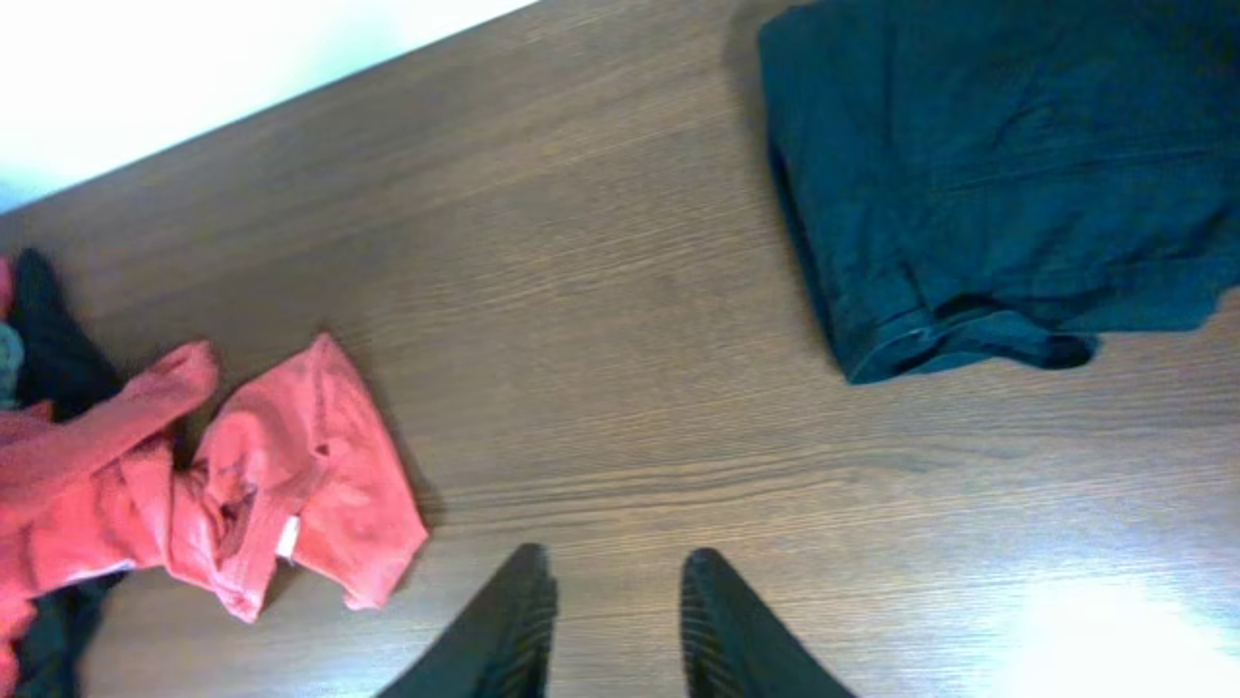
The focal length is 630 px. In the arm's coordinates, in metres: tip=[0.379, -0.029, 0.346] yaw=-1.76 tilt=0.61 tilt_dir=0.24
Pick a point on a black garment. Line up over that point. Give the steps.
Black garment: at (1004, 134)
Where the gripper would land: (760, 459)
Error right in the picture ≈ 0.148 m
Error up in the picture ≈ 0.193 m
Picture right, in the arm's axes = (cos(yaw), sin(yaw)) = (cos(-1.76), sin(-1.76)) = (-0.188, -0.982)
Picture up, in the arm's axes = (-sin(yaw), cos(yaw)) = (0.982, -0.188)
Move = error right · picture right + error up · picture up = 0.148 · (-0.188, -0.982) + 0.193 · (0.982, -0.188) = (0.162, -0.182) m
New position = tip + move = (0.379, -0.029) + (0.162, -0.182) = (0.541, -0.211) m
Length of the move = √(0.162² + (-0.182)²) = 0.244 m
Lined up before moving (within 0.02 m)? 0.244 ≥ 0.02, so no
